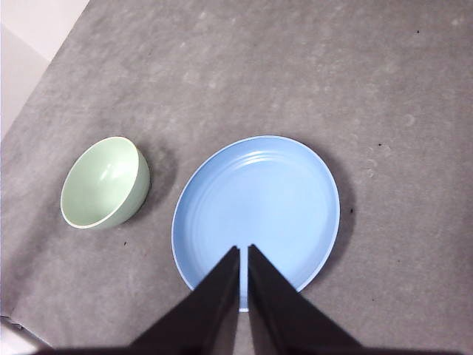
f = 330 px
Work out how far left or right the blue plate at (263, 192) is from the claw. Use mm. Right by 25 millimeters.
fingertips to the blue plate, forward component along the tool axis only? Use mm. 257 millimeters.
